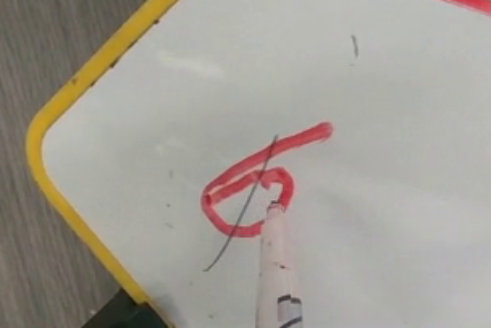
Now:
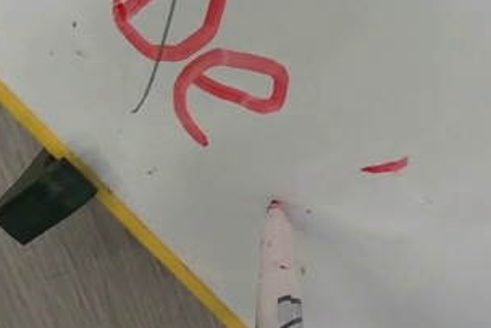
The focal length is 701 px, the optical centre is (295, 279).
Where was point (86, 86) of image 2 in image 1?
[168, 248]
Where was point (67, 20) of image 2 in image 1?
[162, 201]
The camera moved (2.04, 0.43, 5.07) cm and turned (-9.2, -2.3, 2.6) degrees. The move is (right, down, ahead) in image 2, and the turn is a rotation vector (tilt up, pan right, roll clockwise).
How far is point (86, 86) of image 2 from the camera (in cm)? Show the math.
In image 1: (168, 248)
Lens distortion: small
Without the rotation = (168, 248) rotated by (9.2, 2.3, -2.6) degrees = (191, 139)
Disparity in x = 191 - 86 = 105 px
Pixels from centre = 191 - 295 = -104 px
Depth = (focal length * move right - pixels from centre * move ahead) / disparity = (701 * 2.04 - (-104) * 5.07) / 105 = (1430.04 - (-527.28)) / 105 = 1957.32 / 105 = 18.6 cm
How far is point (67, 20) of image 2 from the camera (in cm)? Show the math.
In image 1: (162, 201)
Lens distortion: small
Without the rotation = (162, 201) rotated by (9.2, 2.3, -2.6) degrees = (181, 91)
Disparity in x = 181 - 67 = 114 px
Pixels from centre = 181 - 295 = -114 px
Depth = (focal length * move right - pixels from centre * move ahead) / disparity = (701 * 2.04 - (-114) * 5.07) / 114 = (1430.04 - (-577.98)) / 114 = 2008.02 / 114 = 17.6 cm
